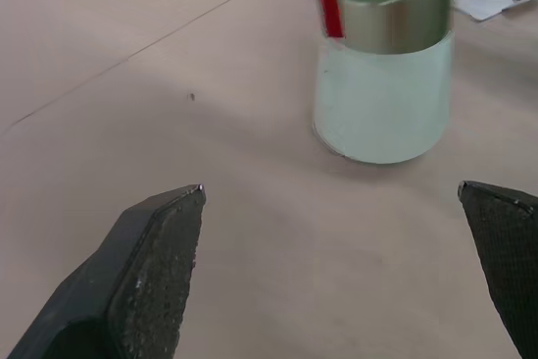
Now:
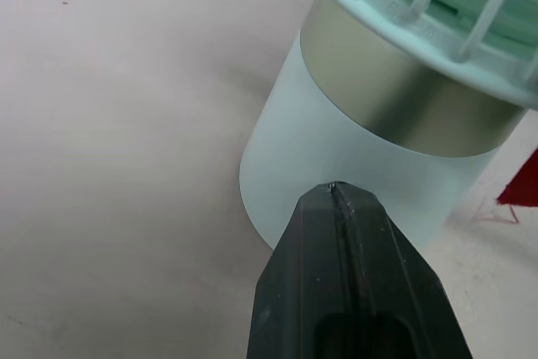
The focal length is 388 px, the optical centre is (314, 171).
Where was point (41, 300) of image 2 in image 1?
[280, 199]
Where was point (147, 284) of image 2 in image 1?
[329, 199]
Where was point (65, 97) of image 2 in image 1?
[279, 100]
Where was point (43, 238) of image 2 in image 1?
[278, 171]
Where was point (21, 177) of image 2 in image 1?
[264, 141]
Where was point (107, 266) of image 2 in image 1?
[309, 188]
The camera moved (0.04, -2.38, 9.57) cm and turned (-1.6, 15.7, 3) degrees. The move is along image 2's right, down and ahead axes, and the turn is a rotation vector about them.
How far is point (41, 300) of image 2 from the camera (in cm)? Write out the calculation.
Same point in image 1: (280, 199)
Lens distortion: small
Without the rotation = (280, 199) rotated by (1.6, -15.7, -3) degrees = (169, 194)
Shift in x = 169 - 41 = 128 px
Pixels from centre = 169 - 314 = -145 px
Depth = (focal length * move right - pixels from centre * move ahead) / shift = (388 * 0.04 - (-145) * 9.57) / 128 = (15.52 - (-1387.65)) / 128 = 1403.17 / 128 = 11.0 cm
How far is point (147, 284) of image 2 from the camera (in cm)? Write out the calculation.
Same point in image 1: (329, 199)
Lens distortion: small
Without the rotation = (329, 199) rotated by (1.6, -15.7, -3) degrees = (222, 191)
Shift in y = 191 - 284 = -93 px
Pixels from centre = 191 - 171 = 20 px
Depth = (focal length * move down - pixels from centre * move ahead) / shift = (388 * (-2.38) - 20 * 9.57) / (-93) = (-923.44 - 191.4) / (-93) = -1114.84 / (-93) = 12.0 cm
